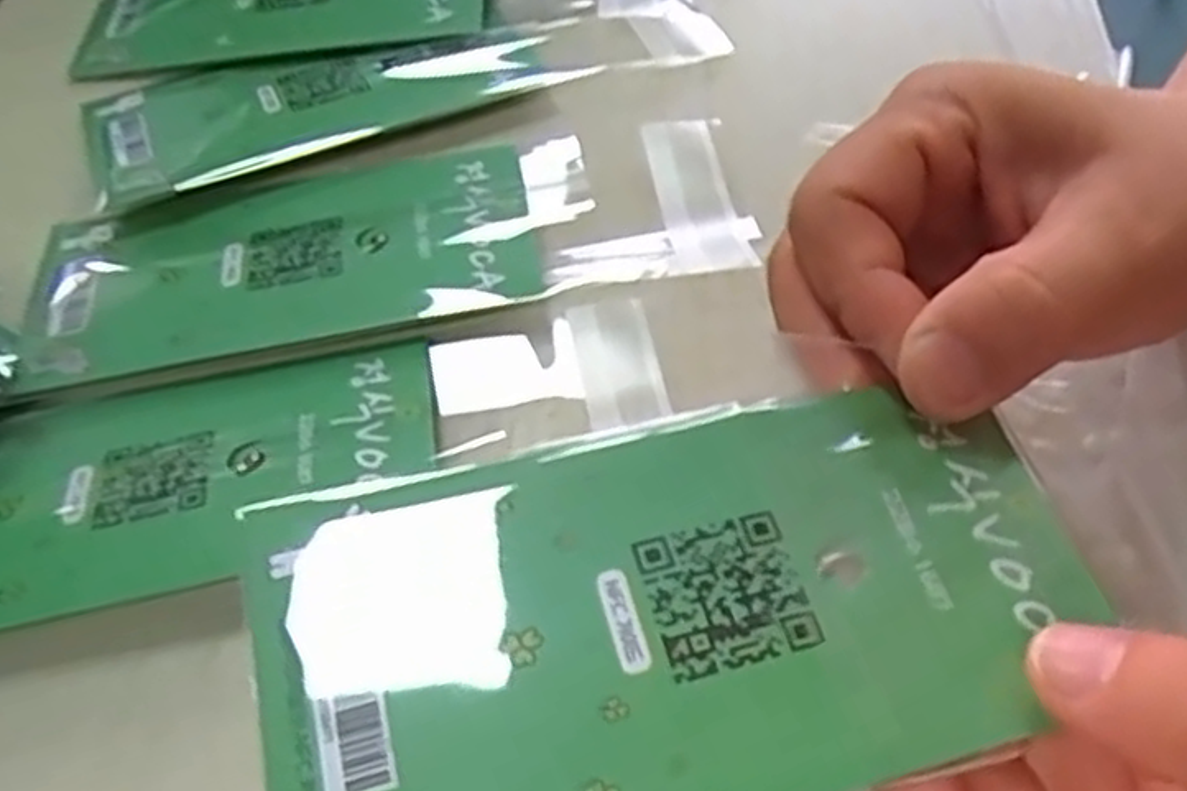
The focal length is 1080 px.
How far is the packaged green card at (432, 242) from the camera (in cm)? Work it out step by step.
Opposite edges: (25, 317), (728, 185)
Real span ≈ 19.1 cm
Span in the image = √((728 − 25)² + (317 − 185)²) = 715 px
Distance = focal length × real span ÷ span in the image = 1080 × 19.1 ÷ 715 = 28.9 cm
